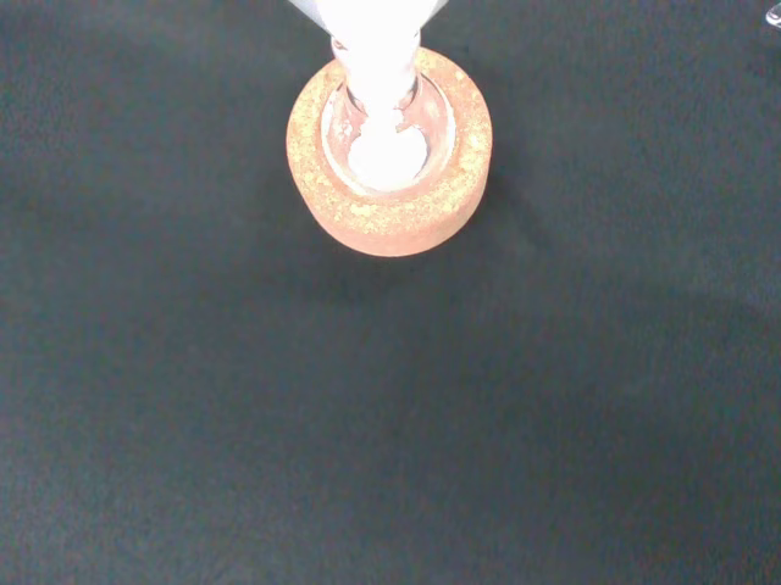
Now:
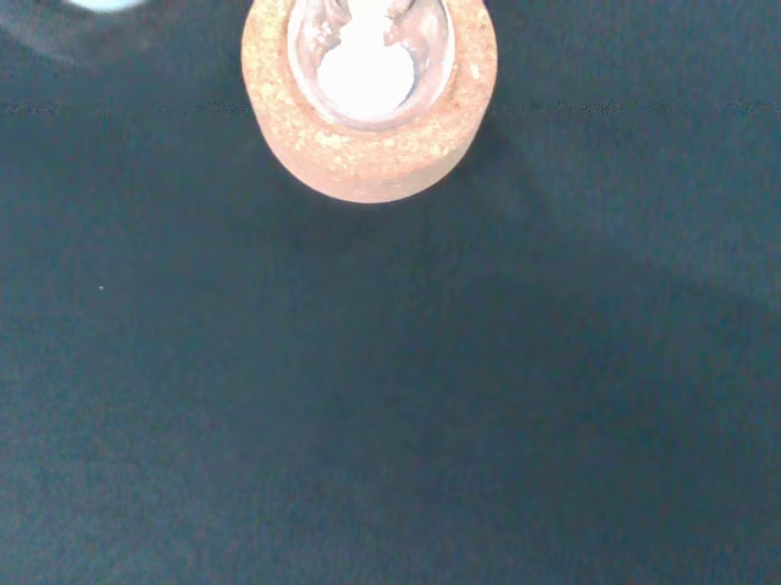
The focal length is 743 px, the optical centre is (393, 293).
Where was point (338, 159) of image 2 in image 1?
[370, 224]
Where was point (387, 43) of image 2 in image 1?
[399, 129]
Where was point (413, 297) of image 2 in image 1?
[445, 331]
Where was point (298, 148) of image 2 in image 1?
[337, 219]
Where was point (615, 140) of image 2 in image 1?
[605, 180]
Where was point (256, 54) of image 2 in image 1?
[298, 149]
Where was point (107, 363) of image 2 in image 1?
[202, 409]
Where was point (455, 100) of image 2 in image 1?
[460, 166]
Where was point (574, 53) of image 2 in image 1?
[561, 112]
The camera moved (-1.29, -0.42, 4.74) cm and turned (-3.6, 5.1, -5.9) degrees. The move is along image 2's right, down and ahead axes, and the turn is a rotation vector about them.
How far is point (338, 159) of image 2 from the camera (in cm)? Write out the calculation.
Same point in image 1: (370, 224)
Lens distortion: small
Without the rotation = (370, 224) rotated by (3.6, -5.1, 5.9) degrees = (313, 171)
Parallax in x = 313 - 338 = -25 px
Pixels from centre = 313 - 393 = -80 px
Depth = (focal length × move right - pixels from centre × move ahead) / parallax = (743 × (-1.29) - (-80) × 4.74) / (-25) = (-958.47 - (-379.2)) / (-25) = -579.27 / (-25) = 23.2 cm
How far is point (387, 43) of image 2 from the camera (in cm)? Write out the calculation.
Same point in image 1: (399, 129)
Lens distortion: small
Without the rotation = (399, 129) rotated by (3.6, -5.1, 5.9) degrees = (352, 77)
Parallax in x = 352 - 387 = -35 px
Pixels from centre = 352 - 393 = -41 px
Depth = (focal length × move right - pixels from centre × move ahead) / parallax = (743 × (-1.29) - (-41) × 4.74) / (-35) = (-958.47 - (-194.34)) / (-35) = -764.13 / (-35) = 21.8 cm
